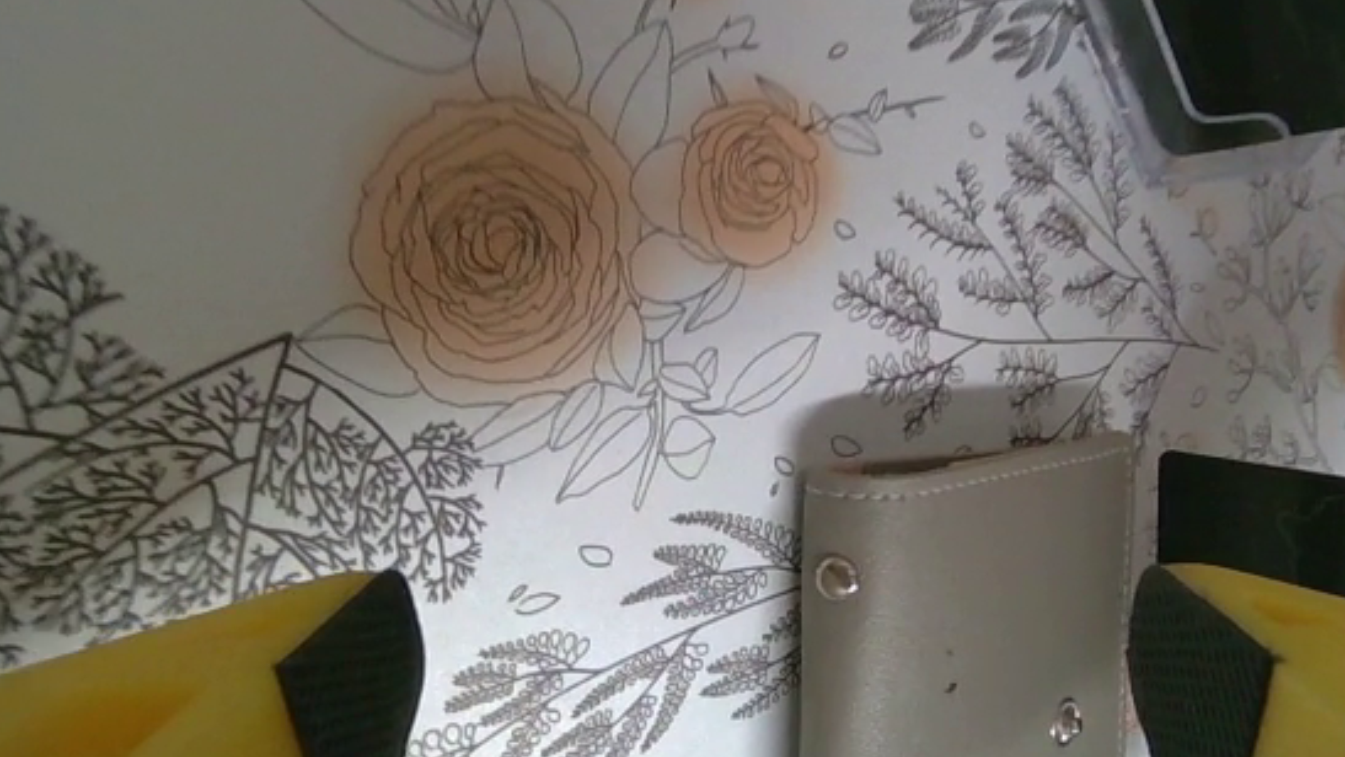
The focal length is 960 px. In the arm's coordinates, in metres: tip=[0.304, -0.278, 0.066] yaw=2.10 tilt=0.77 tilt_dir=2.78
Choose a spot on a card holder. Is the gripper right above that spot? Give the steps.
Card holder: at (970, 642)
Where the gripper would land: (558, 513)
Gap right in the picture ≈ 0.066 m
Gap up in the picture ≈ -0.030 m
Picture right, in the arm's axes = (cos(yaw), sin(yaw)) = (cos(2.10), sin(2.10)) = (-0.505, 0.863)
Picture up, in the arm's axes = (-sin(yaw), cos(yaw)) = (-0.863, -0.505)
Move = gap right × picture right + gap up × picture up = 0.066 × (-0.505, 0.863) + (-0.030) × (-0.863, -0.505) = (-0.007, 0.072) m
Target = tip + move = (0.304, -0.278) + (-0.007, 0.072) = (0.297, -0.206) m
Length of the move = √((-0.007)² + 0.072²) = 0.072 m
Lined up (within 0.02 m)? 0.072 ≥ 0.02, so no
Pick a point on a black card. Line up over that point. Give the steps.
Black card: at (1314, 532)
Where the gripper would land: (558, 513)
Gap right in the picture ≈ 0.132 m
Gap up in the picture ≈ -0.018 m
Picture right, in the arm's axes = (cos(yaw), sin(yaw)) = (cos(2.10), sin(2.10)) = (-0.505, 0.863)
Picture up, in the arm's axes = (-sin(yaw), cos(yaw)) = (-0.863, -0.505)
Move = gap right × picture right + gap up × picture up = 0.132 × (-0.505, 0.863) + (-0.018) × (-0.863, -0.505) = (-0.051, 0.123) m
Target = tip + move = (0.304, -0.278) + (-0.051, 0.123) = (0.253, -0.155) m
Length of the move = √((-0.051)² + 0.123²) = 0.133 m
Lined up to begin with (within 0.02 m)? 0.133 ≥ 0.02, so no
